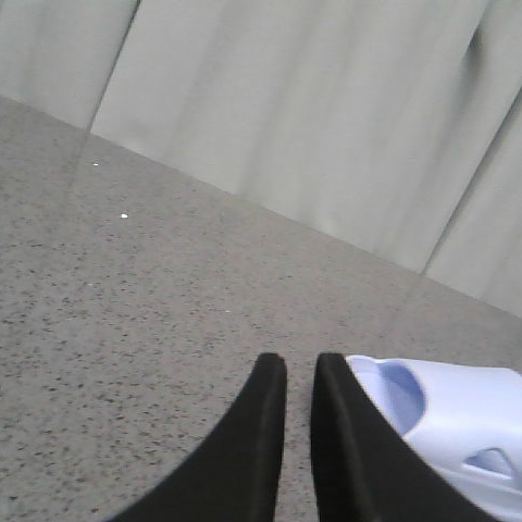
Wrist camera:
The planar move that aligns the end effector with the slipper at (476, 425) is 95 millimeters right and 123 millimeters down.
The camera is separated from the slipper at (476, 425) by 289 millimeters.
